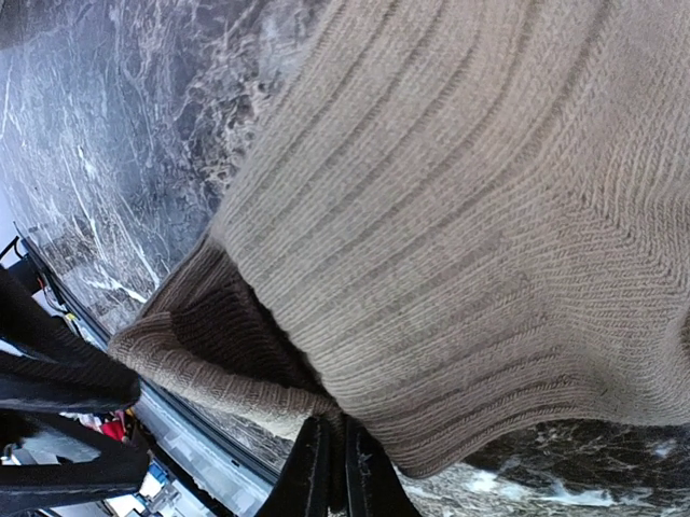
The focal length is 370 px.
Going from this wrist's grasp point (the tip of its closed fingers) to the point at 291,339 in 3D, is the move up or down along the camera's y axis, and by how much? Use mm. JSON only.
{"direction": "up", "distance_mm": 34}

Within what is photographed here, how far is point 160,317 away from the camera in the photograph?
0.085 metres

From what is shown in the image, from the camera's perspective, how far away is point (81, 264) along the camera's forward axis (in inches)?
9.07

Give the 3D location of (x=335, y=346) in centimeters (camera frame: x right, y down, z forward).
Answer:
(0.0, 1.7, 7.2)

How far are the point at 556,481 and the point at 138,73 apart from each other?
0.489 feet

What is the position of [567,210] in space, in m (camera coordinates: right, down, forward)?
(0.028, -0.006, 0.038)

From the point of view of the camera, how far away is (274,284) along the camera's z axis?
2.98 inches

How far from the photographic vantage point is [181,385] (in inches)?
3.12

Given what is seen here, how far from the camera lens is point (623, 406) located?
1.74 inches

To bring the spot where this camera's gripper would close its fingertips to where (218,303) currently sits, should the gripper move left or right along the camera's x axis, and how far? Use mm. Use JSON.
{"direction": "left", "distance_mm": 29}

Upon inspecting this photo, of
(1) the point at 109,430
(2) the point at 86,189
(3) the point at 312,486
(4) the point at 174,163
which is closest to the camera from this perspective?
(3) the point at 312,486

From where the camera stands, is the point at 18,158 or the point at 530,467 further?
the point at 18,158

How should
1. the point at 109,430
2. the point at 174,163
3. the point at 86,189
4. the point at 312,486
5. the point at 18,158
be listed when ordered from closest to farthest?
1. the point at 312,486
2. the point at 174,163
3. the point at 86,189
4. the point at 18,158
5. the point at 109,430

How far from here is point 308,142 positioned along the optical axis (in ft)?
0.184

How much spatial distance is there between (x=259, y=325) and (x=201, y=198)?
0.116 feet

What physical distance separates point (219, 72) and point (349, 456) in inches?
3.28

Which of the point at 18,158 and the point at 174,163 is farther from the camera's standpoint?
the point at 18,158

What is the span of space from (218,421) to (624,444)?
0.684 ft

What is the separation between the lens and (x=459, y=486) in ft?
0.297

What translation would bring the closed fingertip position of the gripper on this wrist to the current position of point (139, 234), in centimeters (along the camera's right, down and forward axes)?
(-7.5, -6.1, 3.3)

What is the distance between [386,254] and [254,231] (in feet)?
0.093

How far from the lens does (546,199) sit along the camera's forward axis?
39 mm

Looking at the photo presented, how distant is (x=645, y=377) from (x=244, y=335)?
3.34 inches

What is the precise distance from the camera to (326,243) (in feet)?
0.208

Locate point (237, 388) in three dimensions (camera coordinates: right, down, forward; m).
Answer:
(-0.023, 0.031, 0.083)

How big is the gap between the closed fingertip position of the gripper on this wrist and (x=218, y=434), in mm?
170

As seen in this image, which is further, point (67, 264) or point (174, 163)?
point (67, 264)
